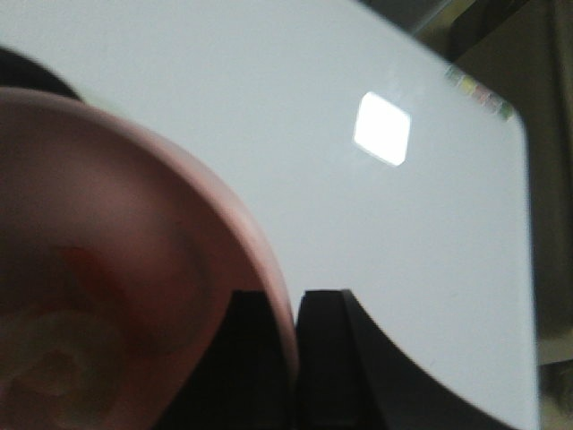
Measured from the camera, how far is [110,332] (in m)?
0.171

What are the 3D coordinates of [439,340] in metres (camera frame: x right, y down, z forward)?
(0.172, 0.151, 0.491)

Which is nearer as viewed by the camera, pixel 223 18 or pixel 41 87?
pixel 41 87

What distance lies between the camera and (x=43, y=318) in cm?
16.7

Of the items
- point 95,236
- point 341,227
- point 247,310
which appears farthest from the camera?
point 341,227

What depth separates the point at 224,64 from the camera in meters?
0.492

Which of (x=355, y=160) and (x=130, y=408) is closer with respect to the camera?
(x=130, y=408)

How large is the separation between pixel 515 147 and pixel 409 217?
1.024 ft

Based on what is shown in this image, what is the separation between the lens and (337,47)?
23.60 inches

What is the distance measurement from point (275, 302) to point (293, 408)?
0.94 inches

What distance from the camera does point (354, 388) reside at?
0.082 metres

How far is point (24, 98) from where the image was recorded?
0.383 feet

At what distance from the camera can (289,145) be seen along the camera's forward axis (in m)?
0.495

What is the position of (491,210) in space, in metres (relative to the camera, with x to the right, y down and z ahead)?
(0.297, 0.008, 0.635)

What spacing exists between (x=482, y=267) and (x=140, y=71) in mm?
473

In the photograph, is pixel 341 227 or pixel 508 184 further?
pixel 508 184

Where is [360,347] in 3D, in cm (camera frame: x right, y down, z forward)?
(1.5, 2.8, 8.7)

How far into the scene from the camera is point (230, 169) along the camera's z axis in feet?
1.460

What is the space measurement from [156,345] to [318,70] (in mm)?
465

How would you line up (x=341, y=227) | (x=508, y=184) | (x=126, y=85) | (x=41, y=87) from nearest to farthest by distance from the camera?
(x=41, y=87) < (x=126, y=85) < (x=341, y=227) < (x=508, y=184)

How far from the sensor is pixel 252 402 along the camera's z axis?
7.6cm

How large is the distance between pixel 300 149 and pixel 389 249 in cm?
15.4
